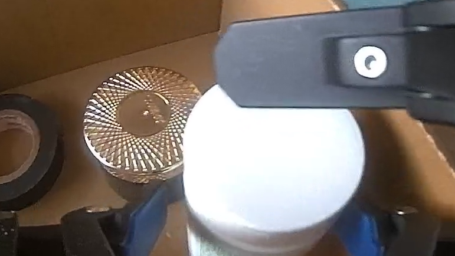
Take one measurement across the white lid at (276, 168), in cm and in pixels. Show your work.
Physical size ≈ 5.0 cm
Opposite edges: (183, 151), (358, 184)
Apparent size = √((358 - 183)² + (184 - 151)²) = 178 px
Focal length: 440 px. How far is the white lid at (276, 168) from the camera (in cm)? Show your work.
Depth = focal length · physical size / apparent size = 440 · 5.0 / 178 = 12.4 cm
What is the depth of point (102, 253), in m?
0.080
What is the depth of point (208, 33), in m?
0.301
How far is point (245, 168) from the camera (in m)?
0.118
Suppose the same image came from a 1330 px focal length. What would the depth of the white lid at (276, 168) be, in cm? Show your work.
Depth = focal length · physical size / apparent size = 1330 · 5.0 / 178 = 37.4 cm
